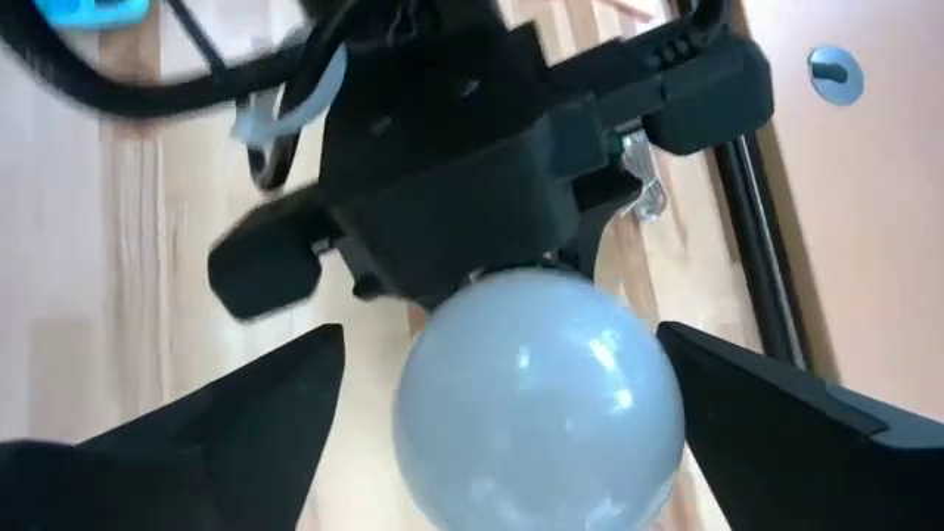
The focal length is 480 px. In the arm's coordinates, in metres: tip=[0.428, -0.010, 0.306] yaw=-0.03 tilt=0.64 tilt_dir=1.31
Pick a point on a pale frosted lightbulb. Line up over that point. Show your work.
Pale frosted lightbulb: at (539, 391)
Where the gripper would land: (516, 347)
Gap right in the picture ~ -0.003 m
Gap up in the picture ~ -0.010 m
Picture right, in the arm's axes = (cos(yaw), sin(yaw)) = (cos(-0.03), sin(-0.03)) = (1.000, -0.030)
Picture up, in the arm's axes = (-sin(yaw), cos(yaw)) = (0.030, 1.000)
Move = gap right * picture right + gap up * picture up = -0.003 * (1.000, -0.030) + (-0.010) * (0.030, 1.000) = (-0.003, -0.010) m
New position = tip + move = (0.428, -0.010) + (-0.003, -0.010) = (0.425, -0.020) m
Distance to move = sqrt((-0.003)**2 + (-0.010)**2) = 0.010 m
Already lined up (within 0.02 m)? 0.010 < 0.02, so yes
